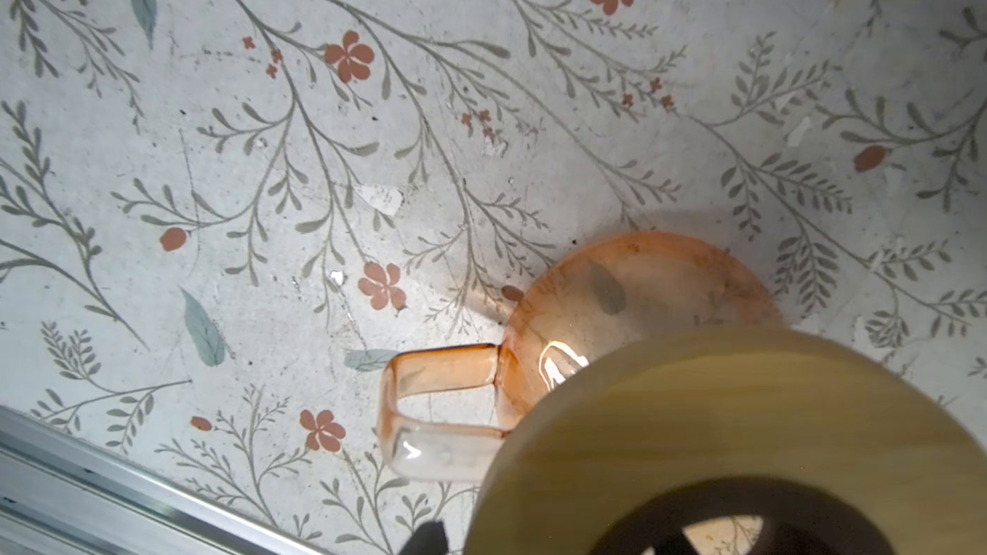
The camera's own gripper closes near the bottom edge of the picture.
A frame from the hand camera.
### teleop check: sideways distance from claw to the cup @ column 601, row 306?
Maybe 2.0 cm right.

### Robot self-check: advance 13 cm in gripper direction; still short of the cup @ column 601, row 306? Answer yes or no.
no

